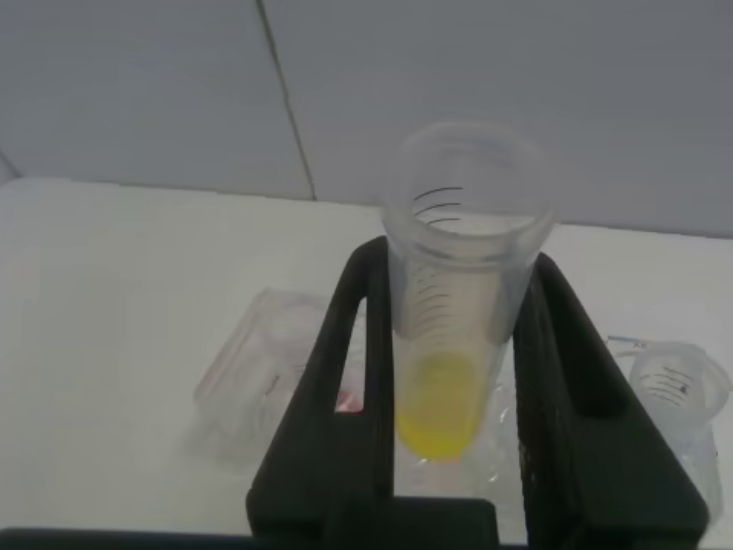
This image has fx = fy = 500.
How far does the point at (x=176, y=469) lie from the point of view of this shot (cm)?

Approximately 31.6 centimeters.

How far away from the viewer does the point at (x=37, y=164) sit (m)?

Approximately 0.605 meters.

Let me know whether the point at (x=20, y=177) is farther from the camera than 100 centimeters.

Nope.

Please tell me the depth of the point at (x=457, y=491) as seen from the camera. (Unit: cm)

Approximately 26.4 centimeters.

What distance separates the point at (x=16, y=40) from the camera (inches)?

Approximately 19.2 inches.

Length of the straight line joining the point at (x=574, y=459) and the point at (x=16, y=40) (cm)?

Approximately 59.8 centimeters.

